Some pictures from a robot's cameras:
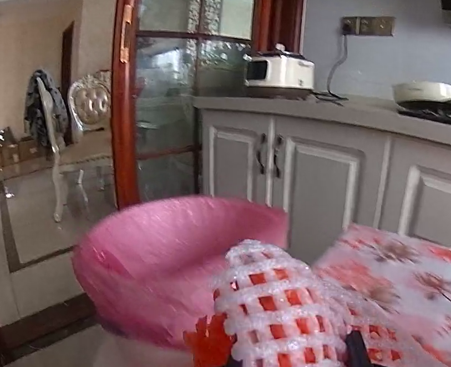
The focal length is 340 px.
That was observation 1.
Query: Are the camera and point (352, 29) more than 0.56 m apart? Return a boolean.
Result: True
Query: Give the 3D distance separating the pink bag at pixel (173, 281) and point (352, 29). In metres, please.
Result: About 1.428 m
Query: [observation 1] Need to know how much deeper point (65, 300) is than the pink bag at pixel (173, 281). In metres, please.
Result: About 1.113 m
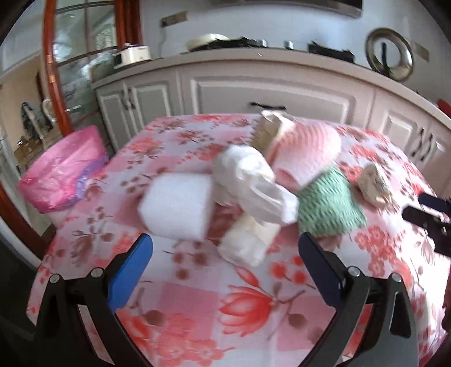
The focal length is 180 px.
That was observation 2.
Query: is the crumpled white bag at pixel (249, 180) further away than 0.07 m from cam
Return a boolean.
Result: True
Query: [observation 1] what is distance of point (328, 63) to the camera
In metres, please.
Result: About 1.463 m
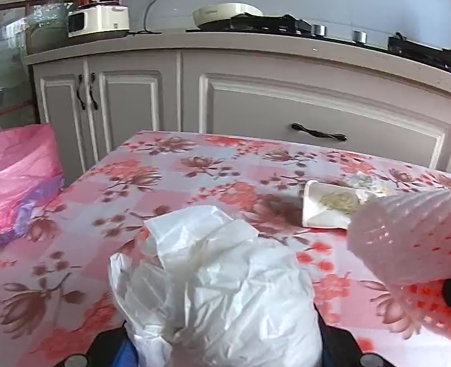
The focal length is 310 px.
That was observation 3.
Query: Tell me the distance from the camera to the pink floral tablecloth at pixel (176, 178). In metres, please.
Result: About 0.420 m
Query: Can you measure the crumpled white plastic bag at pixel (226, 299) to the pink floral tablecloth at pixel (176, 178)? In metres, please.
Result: About 0.349 m
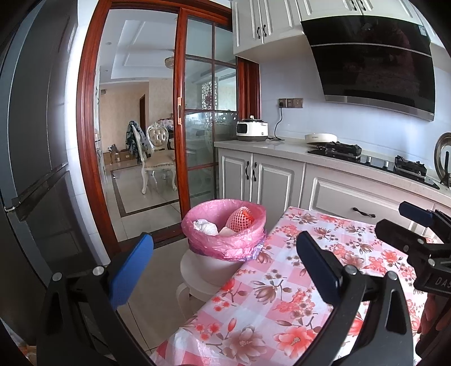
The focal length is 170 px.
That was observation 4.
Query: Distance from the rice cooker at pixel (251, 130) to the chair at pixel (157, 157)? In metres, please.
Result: About 2.007 m
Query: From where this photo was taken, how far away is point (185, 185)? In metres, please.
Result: About 1.441 m
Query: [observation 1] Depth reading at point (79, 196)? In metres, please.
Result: About 2.897 m
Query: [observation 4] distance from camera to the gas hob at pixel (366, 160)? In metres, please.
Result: About 0.636 m
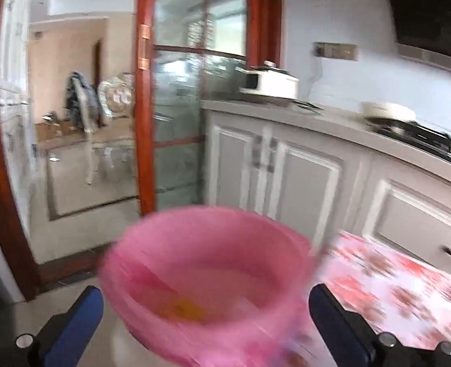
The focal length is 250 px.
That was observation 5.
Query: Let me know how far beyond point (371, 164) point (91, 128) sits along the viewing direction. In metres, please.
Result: About 1.494 m
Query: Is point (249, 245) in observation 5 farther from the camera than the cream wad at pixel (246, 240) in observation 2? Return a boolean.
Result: True
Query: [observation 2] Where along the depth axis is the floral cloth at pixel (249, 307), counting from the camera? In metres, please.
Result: About 0.132 m
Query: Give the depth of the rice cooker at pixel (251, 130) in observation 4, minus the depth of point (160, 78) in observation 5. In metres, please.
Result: 0.214 m
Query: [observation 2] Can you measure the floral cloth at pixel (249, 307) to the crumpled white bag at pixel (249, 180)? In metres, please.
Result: About 0.116 m
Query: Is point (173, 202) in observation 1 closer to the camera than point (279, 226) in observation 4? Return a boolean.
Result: True
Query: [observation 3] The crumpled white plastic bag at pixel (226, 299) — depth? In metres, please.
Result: About 0.080 m
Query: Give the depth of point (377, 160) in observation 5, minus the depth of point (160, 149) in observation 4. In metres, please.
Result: -2.805 m
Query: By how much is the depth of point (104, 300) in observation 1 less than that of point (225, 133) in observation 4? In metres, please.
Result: 1.348 m
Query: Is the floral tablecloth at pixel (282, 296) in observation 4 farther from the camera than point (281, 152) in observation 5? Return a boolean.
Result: False
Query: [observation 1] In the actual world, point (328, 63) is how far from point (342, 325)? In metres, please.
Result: About 1.543 m
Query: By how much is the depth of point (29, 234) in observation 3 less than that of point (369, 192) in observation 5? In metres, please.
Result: 0.339 m
